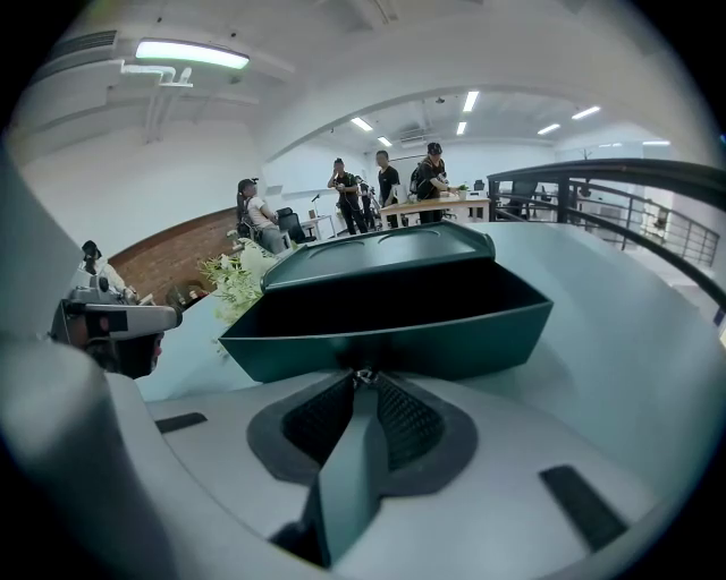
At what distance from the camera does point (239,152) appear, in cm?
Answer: 218.7 cm
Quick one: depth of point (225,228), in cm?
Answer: 233.3 cm
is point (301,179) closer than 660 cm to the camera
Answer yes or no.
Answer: Yes
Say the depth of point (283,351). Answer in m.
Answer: 0.117 m
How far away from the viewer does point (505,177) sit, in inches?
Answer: 46.8 in
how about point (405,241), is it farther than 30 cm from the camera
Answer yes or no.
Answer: No
